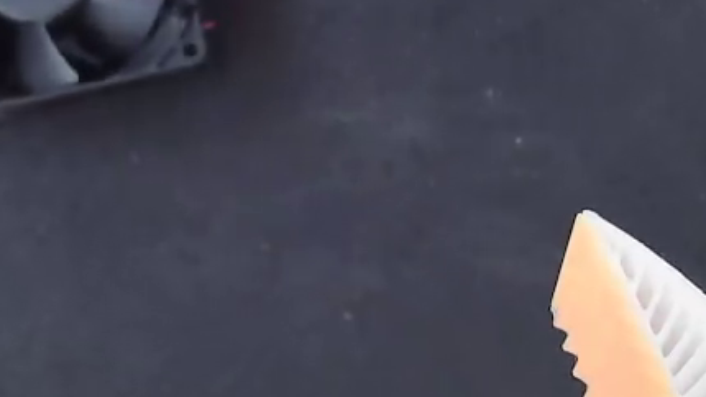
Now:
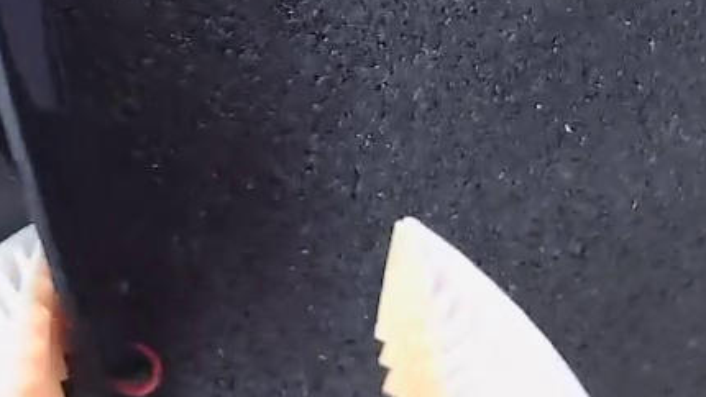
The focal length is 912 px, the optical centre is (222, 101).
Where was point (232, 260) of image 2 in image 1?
out of view
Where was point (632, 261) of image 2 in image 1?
out of view
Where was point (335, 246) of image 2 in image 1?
out of view
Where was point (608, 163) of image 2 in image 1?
out of view
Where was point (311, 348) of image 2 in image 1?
[304, 34]
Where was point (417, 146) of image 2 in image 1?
out of view
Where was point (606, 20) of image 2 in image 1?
out of view
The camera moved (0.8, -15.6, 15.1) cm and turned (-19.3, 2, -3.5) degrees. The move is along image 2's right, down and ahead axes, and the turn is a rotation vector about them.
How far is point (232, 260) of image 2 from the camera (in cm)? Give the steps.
In image 1: out of view, so can't triangulate
Depth by eye ≈ 12.5 cm
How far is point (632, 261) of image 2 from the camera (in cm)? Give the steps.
In image 1: out of view, so can't triangulate
Depth by eye ≈ 12.3 cm
